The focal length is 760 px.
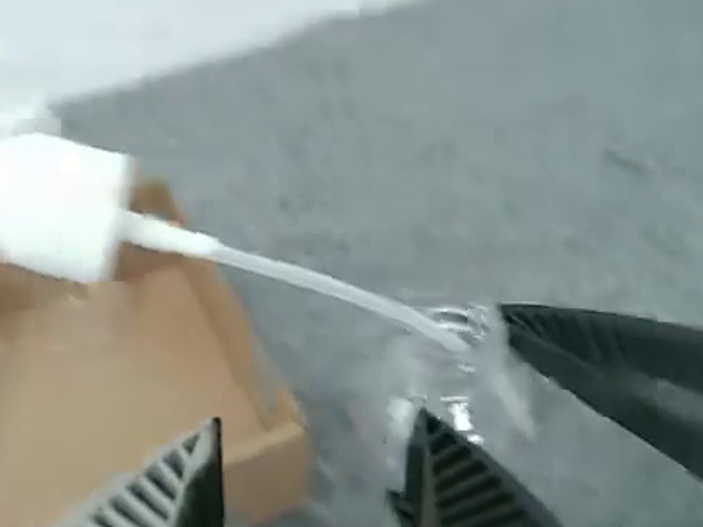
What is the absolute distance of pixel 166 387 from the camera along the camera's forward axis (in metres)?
0.328

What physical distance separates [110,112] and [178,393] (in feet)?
0.737

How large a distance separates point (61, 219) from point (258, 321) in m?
0.216

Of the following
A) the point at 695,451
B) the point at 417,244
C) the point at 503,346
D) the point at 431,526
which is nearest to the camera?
the point at 431,526

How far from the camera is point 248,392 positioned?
324mm

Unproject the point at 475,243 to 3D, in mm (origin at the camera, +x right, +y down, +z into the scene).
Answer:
(64, -10, 402)

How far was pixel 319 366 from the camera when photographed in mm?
341

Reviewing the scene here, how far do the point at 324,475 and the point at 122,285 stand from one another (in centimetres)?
14.2

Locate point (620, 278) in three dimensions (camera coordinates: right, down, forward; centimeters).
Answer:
(13.2, 0.8, 38.6)

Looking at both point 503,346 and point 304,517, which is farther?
point 304,517

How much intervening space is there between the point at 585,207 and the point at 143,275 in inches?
9.31

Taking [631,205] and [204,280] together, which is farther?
[631,205]

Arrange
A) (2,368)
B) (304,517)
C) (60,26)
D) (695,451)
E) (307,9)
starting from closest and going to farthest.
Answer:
1. (695,451)
2. (304,517)
3. (2,368)
4. (60,26)
5. (307,9)

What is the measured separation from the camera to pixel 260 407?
0.313 meters

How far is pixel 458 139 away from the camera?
0.462 meters

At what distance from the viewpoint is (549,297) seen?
37.6cm

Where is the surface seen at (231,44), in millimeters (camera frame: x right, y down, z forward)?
(-82, -148, 524)

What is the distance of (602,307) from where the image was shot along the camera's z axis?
14.63 inches

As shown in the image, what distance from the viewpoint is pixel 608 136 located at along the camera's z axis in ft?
1.532

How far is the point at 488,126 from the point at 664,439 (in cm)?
28.6

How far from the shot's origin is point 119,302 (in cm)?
36.1

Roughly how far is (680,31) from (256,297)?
36.9cm

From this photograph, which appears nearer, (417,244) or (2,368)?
(2,368)
